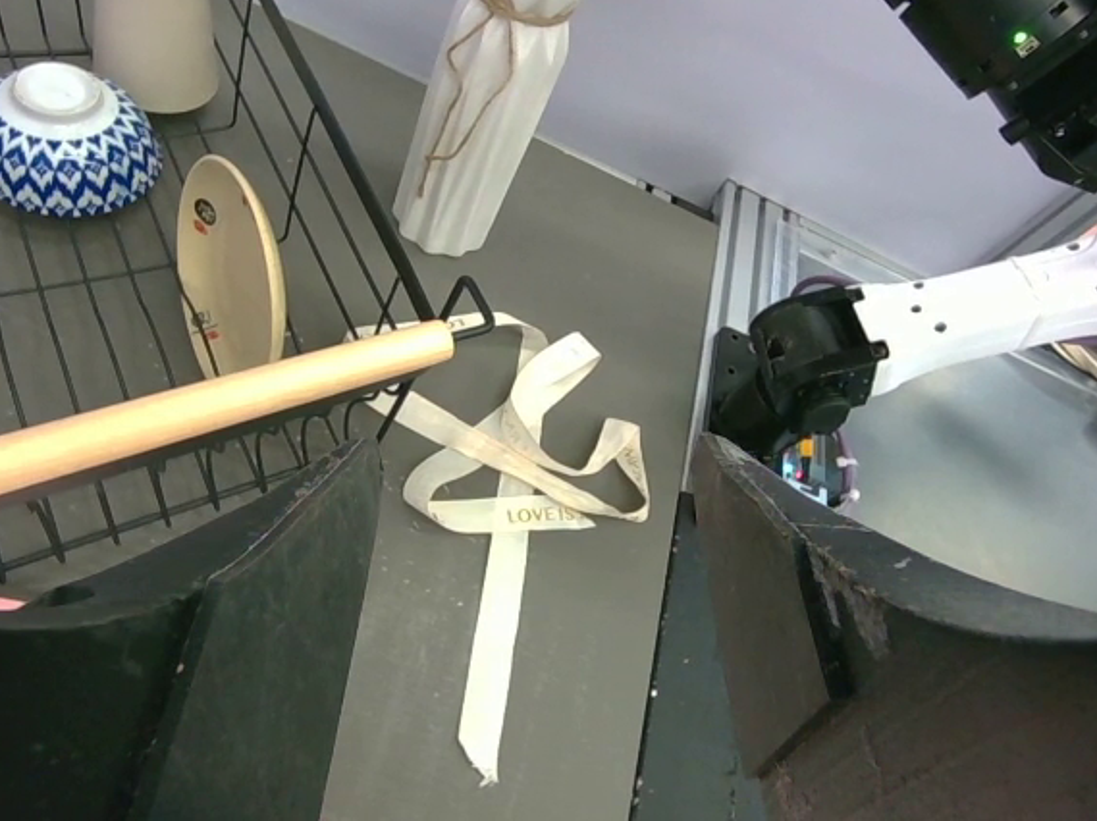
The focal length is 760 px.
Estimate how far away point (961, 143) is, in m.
0.731
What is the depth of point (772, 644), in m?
0.100
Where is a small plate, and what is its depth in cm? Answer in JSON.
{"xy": [230, 263], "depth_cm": 46.0}
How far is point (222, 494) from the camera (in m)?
0.447
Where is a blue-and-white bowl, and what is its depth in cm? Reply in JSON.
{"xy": [60, 137], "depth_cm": 47.0}
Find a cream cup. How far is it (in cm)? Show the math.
Location: (153, 2)
Edges: (93, 5), (211, 5)
Apparent size = 211 − 93 = 118 px
Actual size ≈ 7.6 cm
Depth = focal length × actual size ÷ apparent size = 760 × 7.6 ÷ 118 = 48.9 cm
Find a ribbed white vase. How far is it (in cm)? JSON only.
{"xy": [481, 108], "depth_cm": 49.4}
